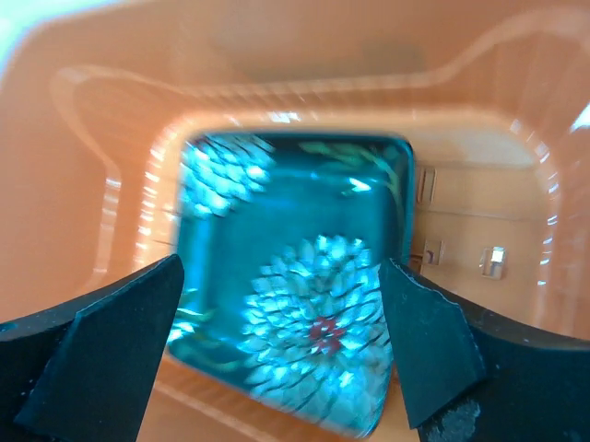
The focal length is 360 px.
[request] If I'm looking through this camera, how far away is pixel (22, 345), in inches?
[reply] Around 2.6 in.
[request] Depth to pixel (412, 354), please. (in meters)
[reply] Close to 0.112 m.
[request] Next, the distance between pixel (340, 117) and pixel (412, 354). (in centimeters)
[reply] It comes to 20.6 cm.
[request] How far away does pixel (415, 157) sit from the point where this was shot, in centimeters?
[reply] Close to 25.1 cm.
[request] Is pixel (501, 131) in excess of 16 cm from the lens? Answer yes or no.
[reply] yes
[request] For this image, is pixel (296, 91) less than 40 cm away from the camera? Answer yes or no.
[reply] yes
